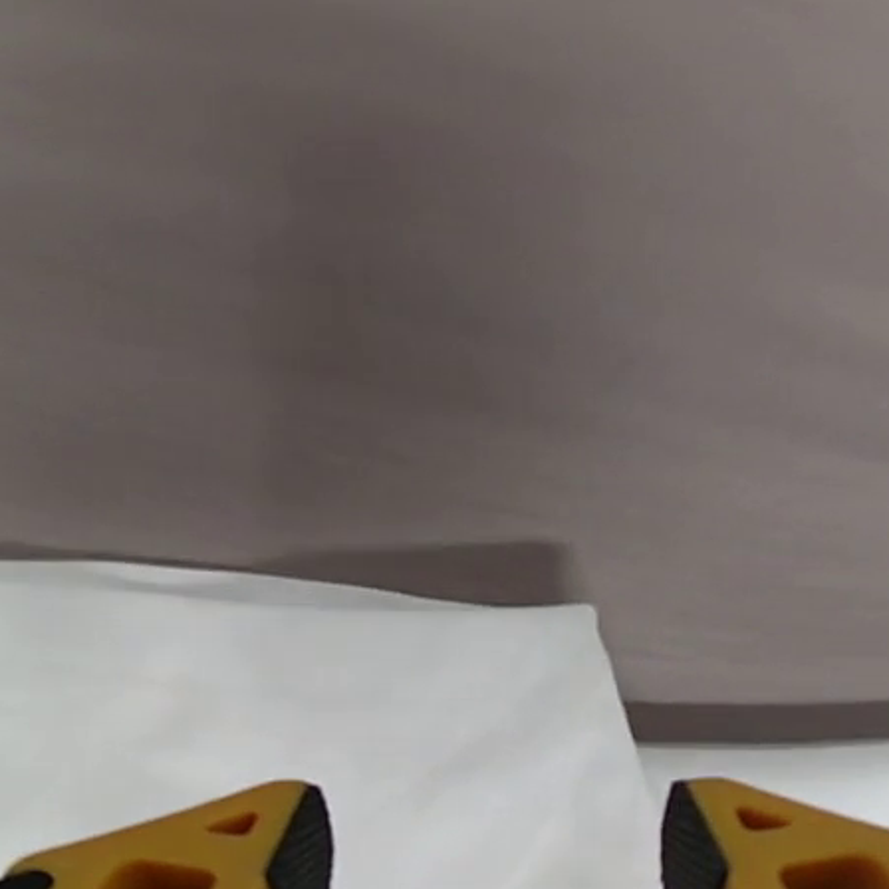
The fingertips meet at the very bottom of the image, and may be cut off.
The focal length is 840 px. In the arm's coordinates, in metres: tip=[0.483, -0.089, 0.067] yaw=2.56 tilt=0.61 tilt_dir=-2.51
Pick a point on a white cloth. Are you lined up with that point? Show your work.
White cloth: pixel (143, 735)
Where the gripper would land, going straight down: (409, 730)
Error right in the picture ≈ -0.047 m
Error up in the picture ≈ -0.002 m
Picture right, in the arm's axes = (cos(yaw), sin(yaw)) = (cos(2.56), sin(2.56)) = (-0.836, 0.549)
Picture up, in the arm's axes = (-sin(yaw), cos(yaw)) = (-0.549, -0.836)
Move = error right × picture right + error up × picture up = -0.047 × (-0.836, 0.549) + (-0.002) × (-0.549, -0.836) = (0.040, -0.024) m
Target = tip + move = (0.483, -0.089) + (0.040, -0.024) = (0.523, -0.113) m
Distance to move = √(0.040² + (-0.024)²) = 0.047 m
Lined up (within 0.02 m)? 0.047 ≥ 0.02, so no
